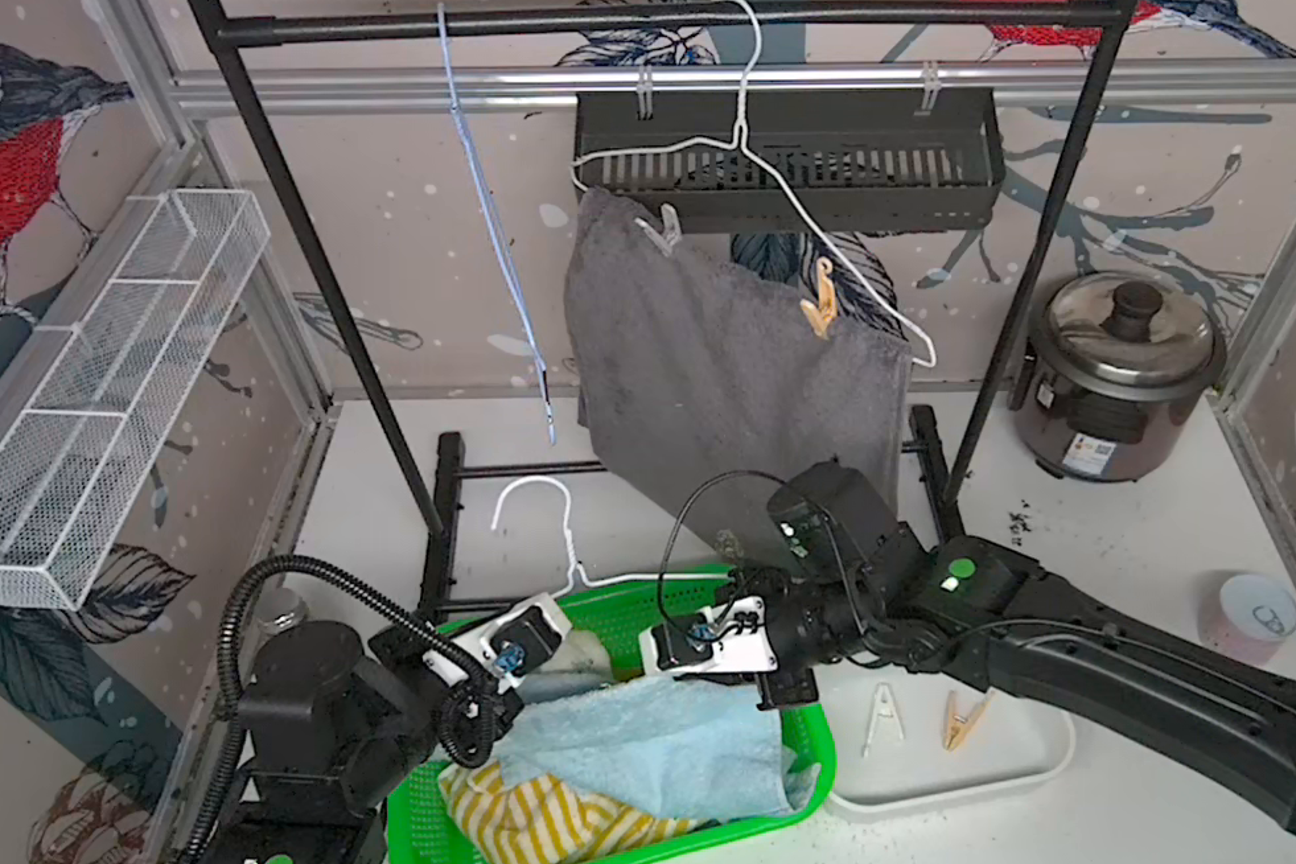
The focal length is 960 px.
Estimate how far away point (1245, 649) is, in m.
0.953
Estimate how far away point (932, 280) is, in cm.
117.3
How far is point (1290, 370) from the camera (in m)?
1.179
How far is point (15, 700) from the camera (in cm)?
77.3
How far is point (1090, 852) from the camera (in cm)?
87.2
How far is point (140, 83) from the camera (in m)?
0.929
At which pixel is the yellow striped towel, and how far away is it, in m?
(521, 822), 0.818 m
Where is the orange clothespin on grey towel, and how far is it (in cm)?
(821, 315), 75.5 cm
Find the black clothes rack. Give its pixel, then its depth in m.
(1106, 3), 0.666 m
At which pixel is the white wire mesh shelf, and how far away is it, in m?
(32, 515), 0.719 m
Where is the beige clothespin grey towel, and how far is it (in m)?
(670, 235), 0.818 m
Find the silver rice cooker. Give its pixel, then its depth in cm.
(1119, 362), 100.5 cm
